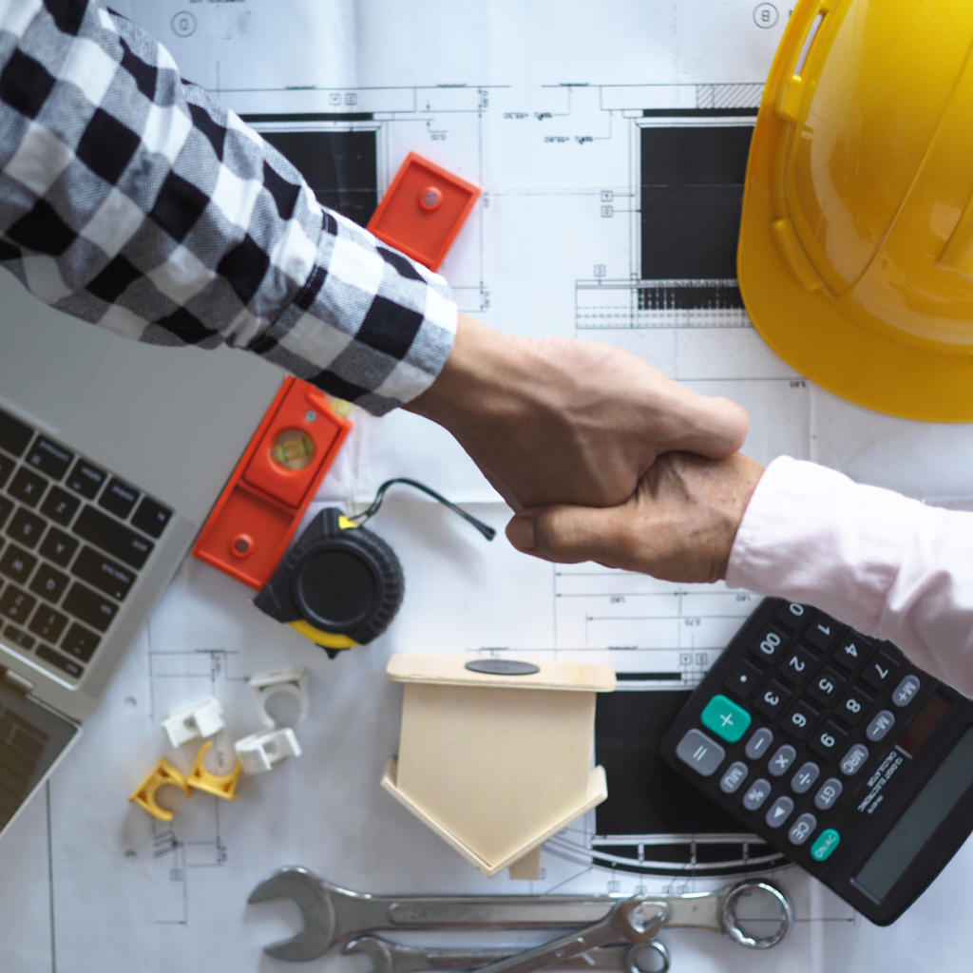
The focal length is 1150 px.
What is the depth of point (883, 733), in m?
0.57
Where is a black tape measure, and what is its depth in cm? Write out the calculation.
Pixel: (342, 578)
Edges: (278, 620), (448, 500)
Span in the image = √((448 − 278)² + (620 − 500)²) = 208 px
Actual span ≈ 10.4 cm
Distance from the camera = focal length × actual span / span in the image = 1150 × 10.4 / 208 = 57.5 cm
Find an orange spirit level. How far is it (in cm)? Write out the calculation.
Pixel: (273, 484)
Edges: (228, 573), (321, 392)
Span in the image = √((321 − 228)² + (573 − 392)²) = 203 px
Actual span ≈ 10.3 cm
Distance from the camera = focal length × actual span / span in the image = 1150 × 10.3 / 203 = 58.3 cm
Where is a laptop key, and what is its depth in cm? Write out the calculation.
Pixel: (113, 537)
Edges: (78, 517), (148, 558)
Span in the image = √((148 − 78)² + (558 − 517)²) = 81 px
Actual span ≈ 4.0 cm
Distance from the camera = focal length × actual span / span in the image = 1150 × 4.0 / 81 = 56.8 cm
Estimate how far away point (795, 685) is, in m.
0.57
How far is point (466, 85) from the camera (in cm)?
59.1
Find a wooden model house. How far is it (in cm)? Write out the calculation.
Pixel: (496, 753)
Edges: (430, 655), (553, 834)
Span in the image = √((553 − 430)² + (834 − 655)²) = 217 px
Actual span ≈ 10.6 cm
Distance from the camera = focal length × actual span / span in the image = 1150 × 10.6 / 217 = 56.2 cm
